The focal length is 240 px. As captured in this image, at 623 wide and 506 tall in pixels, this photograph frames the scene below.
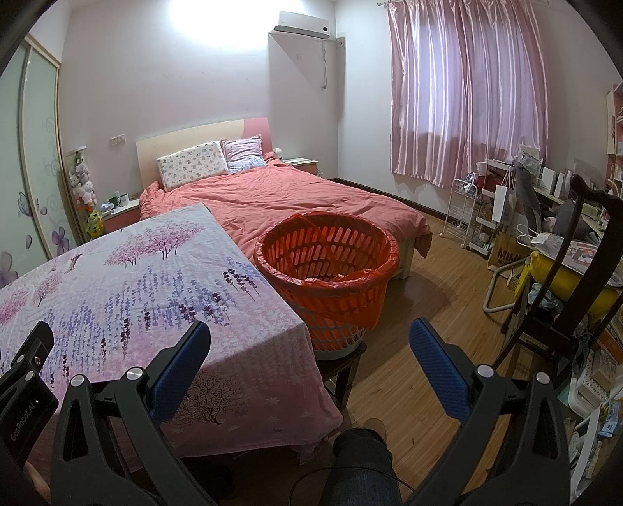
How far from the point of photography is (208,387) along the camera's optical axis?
0.215 m

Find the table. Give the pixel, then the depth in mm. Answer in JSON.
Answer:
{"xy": [128, 280], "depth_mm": 334}

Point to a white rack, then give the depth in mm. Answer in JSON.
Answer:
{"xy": [463, 210], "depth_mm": 1901}

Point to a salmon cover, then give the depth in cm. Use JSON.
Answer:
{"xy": [295, 198], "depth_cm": 143.3}

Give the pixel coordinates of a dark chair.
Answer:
[560, 280]

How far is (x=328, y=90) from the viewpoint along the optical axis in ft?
8.714

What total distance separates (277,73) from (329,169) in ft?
4.971

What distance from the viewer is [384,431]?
67.9 cm

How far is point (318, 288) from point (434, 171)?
2.310m

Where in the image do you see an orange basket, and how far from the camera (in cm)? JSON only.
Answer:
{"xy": [327, 257], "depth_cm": 59.6}

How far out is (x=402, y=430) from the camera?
669mm

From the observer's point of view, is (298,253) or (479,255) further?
(479,255)

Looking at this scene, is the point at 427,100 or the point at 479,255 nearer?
the point at 479,255

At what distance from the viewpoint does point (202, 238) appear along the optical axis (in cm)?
45.2

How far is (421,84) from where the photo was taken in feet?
5.835

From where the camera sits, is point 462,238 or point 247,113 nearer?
point 462,238

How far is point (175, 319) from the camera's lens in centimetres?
26.7

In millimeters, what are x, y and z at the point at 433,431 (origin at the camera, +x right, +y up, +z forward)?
(461, -667, 636)

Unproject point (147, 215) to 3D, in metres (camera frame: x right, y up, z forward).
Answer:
(-1.113, 0.260, 1.342)

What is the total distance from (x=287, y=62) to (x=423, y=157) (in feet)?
6.323

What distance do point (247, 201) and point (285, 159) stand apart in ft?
5.121

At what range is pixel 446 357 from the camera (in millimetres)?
74
